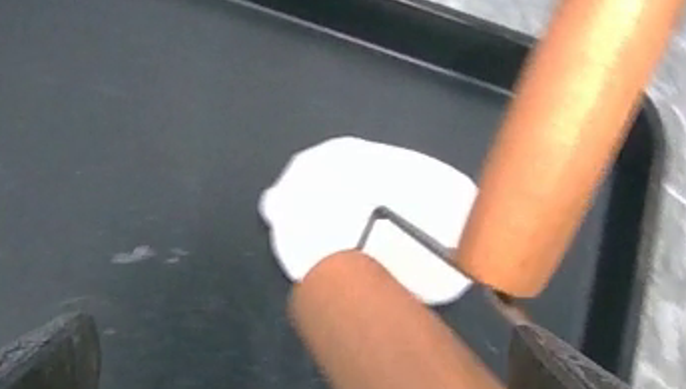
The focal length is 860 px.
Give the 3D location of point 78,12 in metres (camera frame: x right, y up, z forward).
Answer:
(-0.114, 0.078, 0.375)

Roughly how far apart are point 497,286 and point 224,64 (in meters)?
0.231

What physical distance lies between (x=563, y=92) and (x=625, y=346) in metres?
0.187

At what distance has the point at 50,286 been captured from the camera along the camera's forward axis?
0.325 meters

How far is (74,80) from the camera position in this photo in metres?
0.362

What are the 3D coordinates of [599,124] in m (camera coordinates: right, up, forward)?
(0.049, 0.013, 0.167)

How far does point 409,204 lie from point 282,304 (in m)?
0.067

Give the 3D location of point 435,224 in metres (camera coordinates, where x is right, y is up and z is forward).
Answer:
(0.038, -0.013, 0.350)

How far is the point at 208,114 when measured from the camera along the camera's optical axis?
0.364m

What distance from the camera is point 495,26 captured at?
14.78 inches

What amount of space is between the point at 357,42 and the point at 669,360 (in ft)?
0.622

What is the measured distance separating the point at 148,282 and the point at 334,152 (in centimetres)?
9.3

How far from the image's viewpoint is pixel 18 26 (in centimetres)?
36.9

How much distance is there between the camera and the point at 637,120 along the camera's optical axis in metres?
0.377

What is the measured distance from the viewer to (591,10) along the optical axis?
167mm

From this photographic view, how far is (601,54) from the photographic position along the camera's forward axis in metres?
0.165

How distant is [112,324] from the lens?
1.056 feet
